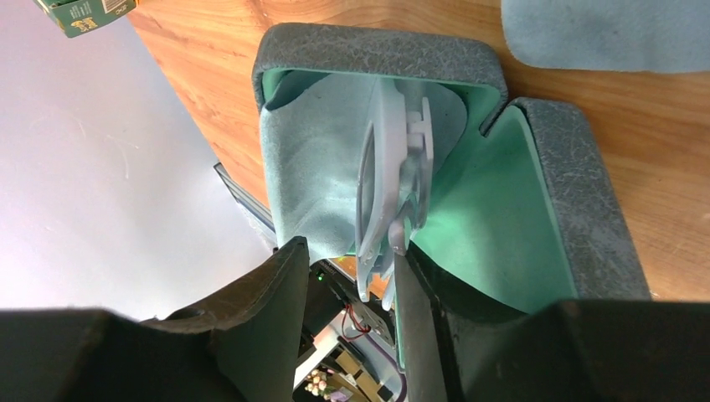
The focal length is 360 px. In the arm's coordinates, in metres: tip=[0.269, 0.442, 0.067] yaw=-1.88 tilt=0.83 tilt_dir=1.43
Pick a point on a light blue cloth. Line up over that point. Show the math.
Light blue cloth: pixel (619, 35)
Going straight down, the gripper lands at: (418, 173)
Gap right in the image ≈ 0.042 m
Gap up in the image ≈ 0.090 m
Image right, in the arm's axes = (cos(yaw), sin(yaw)) = (cos(-1.88), sin(-1.88)) = (-0.304, -0.953)
Image up, in the arm's axes = (-sin(yaw), cos(yaw)) = (0.953, -0.304)
Move = gap right × image right + gap up × image up = 0.042 × (-0.304, -0.953) + 0.090 × (0.953, -0.304) = (0.073, -0.067) m
New position = tip + move = (0.269, 0.442) + (0.073, -0.067) = (0.342, 0.375) m
Length of the move = √(0.073² + (-0.067)²) = 0.099 m
Already lined up (within 0.02 m)? 0.099 ≥ 0.02, so no
